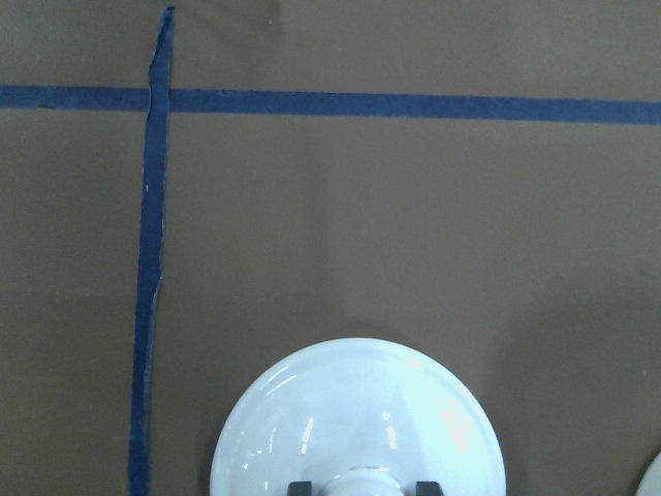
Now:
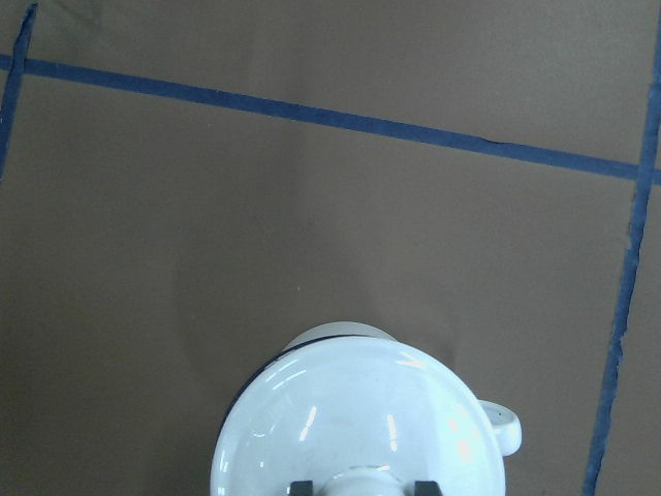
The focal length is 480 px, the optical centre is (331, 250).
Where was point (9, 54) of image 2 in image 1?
[145, 86]
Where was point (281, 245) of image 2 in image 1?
[607, 314]
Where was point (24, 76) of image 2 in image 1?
[172, 116]
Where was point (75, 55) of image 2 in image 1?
[248, 74]
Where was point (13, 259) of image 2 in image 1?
[198, 402]
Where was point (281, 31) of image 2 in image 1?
out of view
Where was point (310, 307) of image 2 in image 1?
out of view
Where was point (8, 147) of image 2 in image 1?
[164, 227]
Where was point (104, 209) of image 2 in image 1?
[330, 300]
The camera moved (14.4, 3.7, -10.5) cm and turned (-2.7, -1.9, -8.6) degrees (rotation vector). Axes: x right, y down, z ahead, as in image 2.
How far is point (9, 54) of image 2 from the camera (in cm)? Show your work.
Match in image 1: (145, 86)
Lens distortion: small
With the camera's turn undone = (145, 86) rotated by (2.7, 1.9, 8.6) degrees = (188, 37)
Parallax in x = 188 - 9 = 179 px
Pixels from centre = 188 - 331 = -143 px
Depth = (focal length × move right - pixels from centre × move ahead) / parallax = (480 × 14.4 - (-143) × (-10.5)) / 179 = (6912 - 1501.5) / 179 = 5410.5 / 179 = 30.2 cm
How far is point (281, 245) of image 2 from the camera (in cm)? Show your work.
Match in image 1: (607, 314)
Lens distortion: small
With the camera's turn undone = (607, 314) rotated by (2.7, 1.9, 8.6) degrees = (615, 334)
Parallax in x = 615 - 281 = 334 px
Pixels from centre = 615 - 331 = 284 px
Depth = (focal length × move right - pixels from centre × move ahead) / parallax = (480 × 14.4 - 284 × (-10.5)) / 334 = (6912 - (-2982)) / 334 = 9894 / 334 = 29.6 cm
